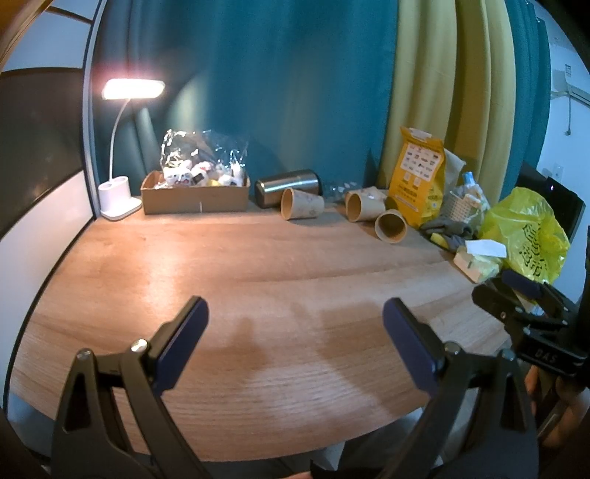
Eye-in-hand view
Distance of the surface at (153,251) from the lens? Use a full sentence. The estimated depth of the surface at (153,251) from the camera is 34.8 centimetres.
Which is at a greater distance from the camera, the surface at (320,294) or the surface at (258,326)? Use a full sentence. Ranking the surface at (320,294) and the surface at (258,326) by depth, the farther comes out as the surface at (320,294).
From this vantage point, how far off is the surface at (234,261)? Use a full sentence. The range from the camera to the surface at (234,261) is 36.8 centimetres.
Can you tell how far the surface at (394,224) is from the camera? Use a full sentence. The depth of the surface at (394,224) is 50.1 centimetres.
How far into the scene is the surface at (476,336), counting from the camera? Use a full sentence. The camera's distance to the surface at (476,336) comes out to 26.4 centimetres.
